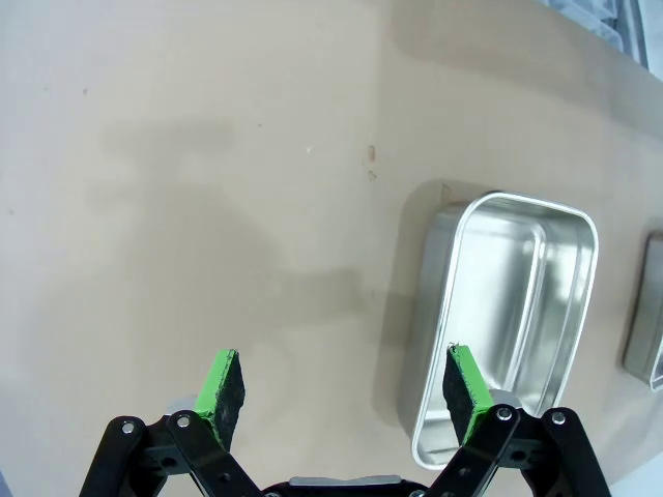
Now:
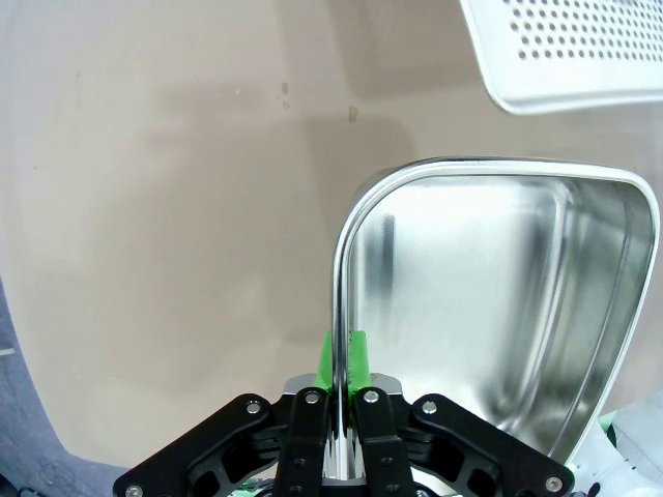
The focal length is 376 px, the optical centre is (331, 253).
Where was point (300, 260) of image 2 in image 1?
[369, 368]
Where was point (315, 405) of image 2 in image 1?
on the gripper
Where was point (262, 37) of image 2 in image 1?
[349, 82]
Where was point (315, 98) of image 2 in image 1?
[407, 171]
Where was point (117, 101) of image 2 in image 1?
[139, 138]
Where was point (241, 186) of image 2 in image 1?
[306, 276]
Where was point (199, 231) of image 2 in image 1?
[242, 329]
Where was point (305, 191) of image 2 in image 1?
[384, 285]
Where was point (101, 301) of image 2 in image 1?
[96, 404]
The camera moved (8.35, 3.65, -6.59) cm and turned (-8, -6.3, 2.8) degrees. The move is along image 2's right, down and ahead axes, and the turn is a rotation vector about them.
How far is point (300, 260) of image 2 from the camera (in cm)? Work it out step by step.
Same point in image 1: (369, 368)
Lens distortion: small
Without the rotation = (369, 368) rotated by (8, 6.3, -2.8) degrees = (414, 311)
Parallax in x = 414 - 300 = 114 px
Pixels from centre = 414 - 331 = 83 px
Depth = (focal length × move right - pixels from centre × move ahead) / parallax = (376 × 8.35 - 83 × (-6.59)) / 114 = (3139.6 - (-546.97)) / 114 = 3686.57 / 114 = 32.3 cm
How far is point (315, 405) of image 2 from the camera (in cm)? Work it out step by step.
Same point in image 1: it moves with the camera, so can't triangulate
Depth ≈ 10.3 cm
